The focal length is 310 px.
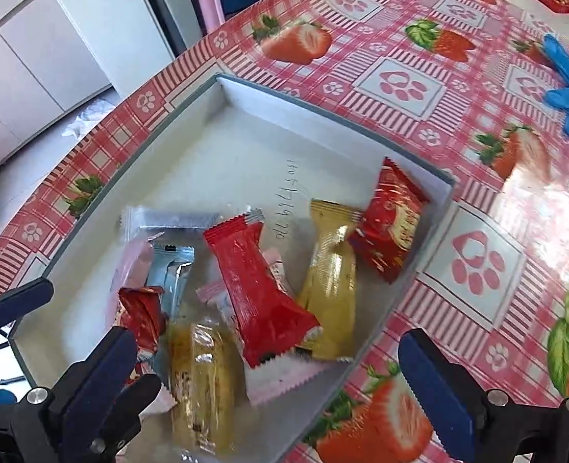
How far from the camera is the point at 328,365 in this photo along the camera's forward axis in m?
0.159

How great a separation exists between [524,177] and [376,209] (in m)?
0.155

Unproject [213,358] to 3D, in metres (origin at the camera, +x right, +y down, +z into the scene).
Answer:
(-0.037, 0.067, 0.155)

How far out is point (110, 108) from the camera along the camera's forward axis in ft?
3.668

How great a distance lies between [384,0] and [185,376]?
0.473 meters

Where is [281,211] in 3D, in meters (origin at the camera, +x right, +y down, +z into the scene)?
(-0.002, -0.014, 0.214)

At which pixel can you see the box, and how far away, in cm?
(257, 155), 23.5 cm

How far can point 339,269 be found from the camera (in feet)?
0.571

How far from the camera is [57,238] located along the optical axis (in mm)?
217

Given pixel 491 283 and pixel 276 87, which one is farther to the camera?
pixel 276 87

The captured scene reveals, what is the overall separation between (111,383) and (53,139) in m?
1.489

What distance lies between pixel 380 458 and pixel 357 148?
20.4cm

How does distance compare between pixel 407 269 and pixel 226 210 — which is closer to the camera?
pixel 407 269

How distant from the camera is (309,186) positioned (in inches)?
8.64

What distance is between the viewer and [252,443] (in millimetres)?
155

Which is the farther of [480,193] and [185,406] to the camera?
[480,193]

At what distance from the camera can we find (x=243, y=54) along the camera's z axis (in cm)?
27.2

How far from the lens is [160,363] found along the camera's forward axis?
0.165 m
